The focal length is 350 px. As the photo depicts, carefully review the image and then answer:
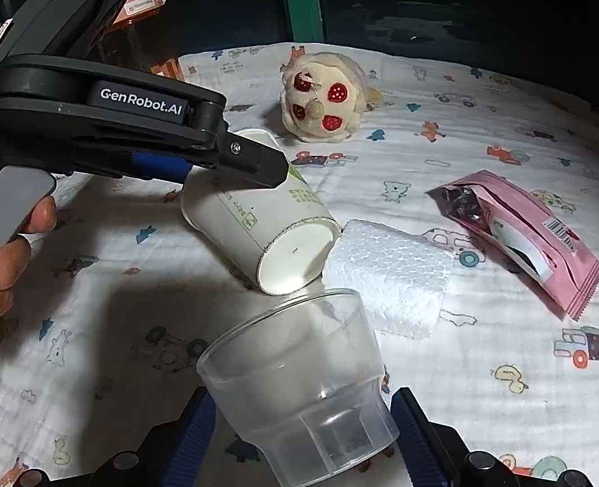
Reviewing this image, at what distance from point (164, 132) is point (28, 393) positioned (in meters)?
0.196

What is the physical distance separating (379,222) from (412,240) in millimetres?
50

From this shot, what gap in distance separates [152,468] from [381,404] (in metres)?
0.067

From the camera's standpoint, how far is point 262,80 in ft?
1.525

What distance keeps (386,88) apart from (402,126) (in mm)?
118

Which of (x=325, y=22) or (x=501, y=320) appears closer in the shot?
(x=501, y=320)

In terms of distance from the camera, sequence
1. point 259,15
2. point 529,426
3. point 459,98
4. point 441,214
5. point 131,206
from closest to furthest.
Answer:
1. point 529,426
2. point 441,214
3. point 131,206
4. point 459,98
5. point 259,15

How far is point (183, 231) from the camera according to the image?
249mm

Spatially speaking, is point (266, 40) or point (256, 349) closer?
point (256, 349)

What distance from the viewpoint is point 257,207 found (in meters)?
0.169

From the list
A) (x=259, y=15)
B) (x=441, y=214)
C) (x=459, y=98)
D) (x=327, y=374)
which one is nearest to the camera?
(x=327, y=374)

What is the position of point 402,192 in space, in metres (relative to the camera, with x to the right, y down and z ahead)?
(0.076, -0.040, 0.250)

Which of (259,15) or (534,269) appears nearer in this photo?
(534,269)

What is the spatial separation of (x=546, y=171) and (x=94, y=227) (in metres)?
0.420

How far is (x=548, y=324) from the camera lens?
15.3 centimetres

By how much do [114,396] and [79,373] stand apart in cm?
3.6

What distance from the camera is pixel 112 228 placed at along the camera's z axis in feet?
0.890

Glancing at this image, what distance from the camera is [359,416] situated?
0.086 m

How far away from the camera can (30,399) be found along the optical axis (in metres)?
0.157

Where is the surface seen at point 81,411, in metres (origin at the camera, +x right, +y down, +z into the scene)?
(-0.125, 0.089, 0.150)

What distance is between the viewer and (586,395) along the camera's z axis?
0.119m

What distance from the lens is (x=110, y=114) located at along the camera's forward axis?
91 mm

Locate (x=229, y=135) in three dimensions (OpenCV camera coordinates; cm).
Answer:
(-2.9, -4.6, 13.8)
